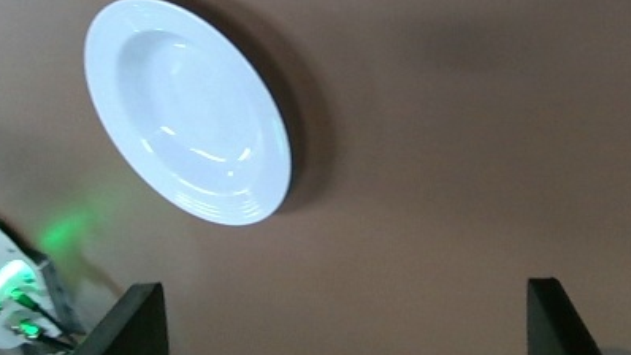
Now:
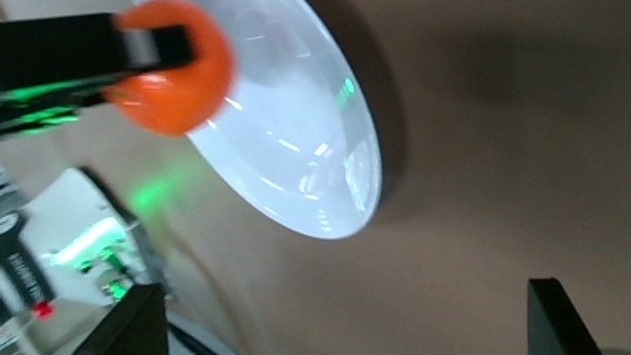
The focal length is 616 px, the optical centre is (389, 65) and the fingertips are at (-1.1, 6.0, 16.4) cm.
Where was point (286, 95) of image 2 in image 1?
[209, 117]
